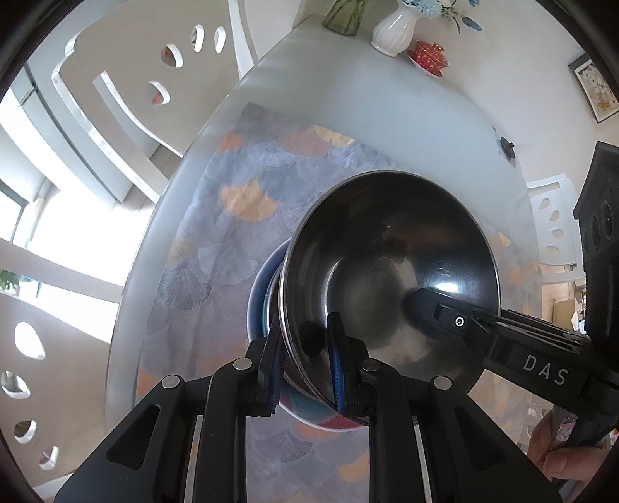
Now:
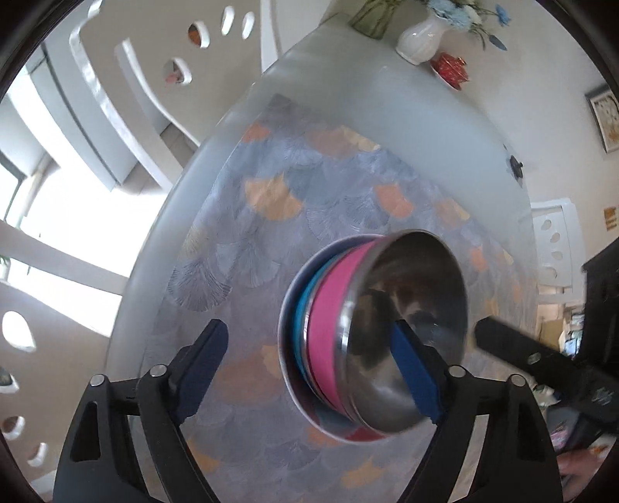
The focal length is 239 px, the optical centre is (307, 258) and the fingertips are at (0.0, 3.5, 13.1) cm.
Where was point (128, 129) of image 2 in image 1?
[116, 153]
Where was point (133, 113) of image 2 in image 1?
[119, 137]
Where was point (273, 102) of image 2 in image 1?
[246, 111]
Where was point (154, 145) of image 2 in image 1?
[141, 164]
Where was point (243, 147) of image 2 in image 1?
[219, 158]
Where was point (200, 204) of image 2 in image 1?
[183, 213]
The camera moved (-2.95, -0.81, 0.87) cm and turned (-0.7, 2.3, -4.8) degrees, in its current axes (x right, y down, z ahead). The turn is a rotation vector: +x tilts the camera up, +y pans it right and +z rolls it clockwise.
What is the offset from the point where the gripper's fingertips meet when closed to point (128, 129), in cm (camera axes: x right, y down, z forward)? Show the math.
Same point in image 1: (116, 153)
Lens distortion: too large to triangulate
Estimated depth ≈ 15.5 cm
Right of the camera ≈ -17.2 cm
Down from the camera ≈ -12.4 cm
Offset = (right, down, depth) − fingertips = (-17.2, -12.4, 15.5) − (0.0, 3.5, 13.1) = (-17.2, -15.9, 2.4) cm
If I closed now, would that point be between the fingertips? no
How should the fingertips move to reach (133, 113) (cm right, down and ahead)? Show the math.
Same point in image 1: (119, 137)
Lens distortion: too large to triangulate
Estimated depth ≈ 15.1 cm
Right of the camera ≈ -16.7 cm
Down from the camera ≈ -14.0 cm
Offset = (right, down, depth) − fingertips = (-16.7, -14.0, 15.1) − (0.0, 3.5, 13.1) = (-16.7, -17.5, 2.0) cm
If I closed now, would that point be between the fingertips? no
